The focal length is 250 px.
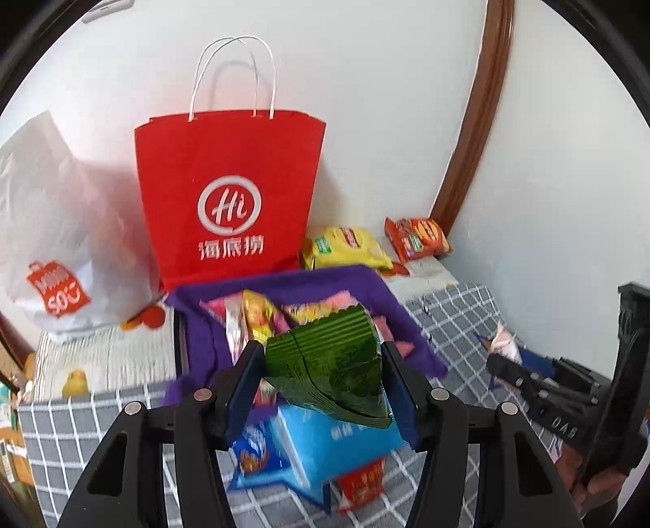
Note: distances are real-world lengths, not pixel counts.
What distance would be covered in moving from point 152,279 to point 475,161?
0.772 metres

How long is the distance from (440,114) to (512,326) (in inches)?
22.28

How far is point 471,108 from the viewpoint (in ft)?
1.428

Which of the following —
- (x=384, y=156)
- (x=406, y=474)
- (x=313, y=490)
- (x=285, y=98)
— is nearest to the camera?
(x=313, y=490)

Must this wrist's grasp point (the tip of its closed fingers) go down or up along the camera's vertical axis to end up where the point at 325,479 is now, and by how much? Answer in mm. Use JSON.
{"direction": "down", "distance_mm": 143}

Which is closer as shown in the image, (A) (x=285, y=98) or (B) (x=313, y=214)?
(A) (x=285, y=98)

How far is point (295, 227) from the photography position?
357mm

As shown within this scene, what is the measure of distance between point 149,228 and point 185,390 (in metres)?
0.202

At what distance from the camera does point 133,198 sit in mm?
299

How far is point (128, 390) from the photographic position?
0.219 meters

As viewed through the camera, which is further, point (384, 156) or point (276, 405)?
point (384, 156)

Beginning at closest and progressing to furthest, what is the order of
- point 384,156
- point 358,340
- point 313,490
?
point 358,340, point 313,490, point 384,156

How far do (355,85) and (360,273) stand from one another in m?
0.351

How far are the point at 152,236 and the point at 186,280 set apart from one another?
0.298 ft

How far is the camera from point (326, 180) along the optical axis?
461 millimetres

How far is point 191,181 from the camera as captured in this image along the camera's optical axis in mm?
248

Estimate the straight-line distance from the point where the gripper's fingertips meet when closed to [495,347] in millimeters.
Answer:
147

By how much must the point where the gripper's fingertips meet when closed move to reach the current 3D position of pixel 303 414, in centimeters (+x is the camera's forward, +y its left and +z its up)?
(8.5, 1.6, -9.3)

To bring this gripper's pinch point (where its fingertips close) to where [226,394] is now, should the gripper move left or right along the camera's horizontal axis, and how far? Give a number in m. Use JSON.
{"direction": "left", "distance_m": 0.032}

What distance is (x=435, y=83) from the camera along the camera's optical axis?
379 mm

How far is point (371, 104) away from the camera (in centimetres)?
38.0

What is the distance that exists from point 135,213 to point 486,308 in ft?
2.368

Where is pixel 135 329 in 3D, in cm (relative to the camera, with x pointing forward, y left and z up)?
(29.6, 27.9, -7.2)

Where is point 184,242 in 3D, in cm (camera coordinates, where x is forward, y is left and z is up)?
(29.9, 18.3, 5.4)

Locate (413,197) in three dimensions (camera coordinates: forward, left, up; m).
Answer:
(0.596, -0.244, 0.222)

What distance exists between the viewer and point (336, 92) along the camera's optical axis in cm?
34.1
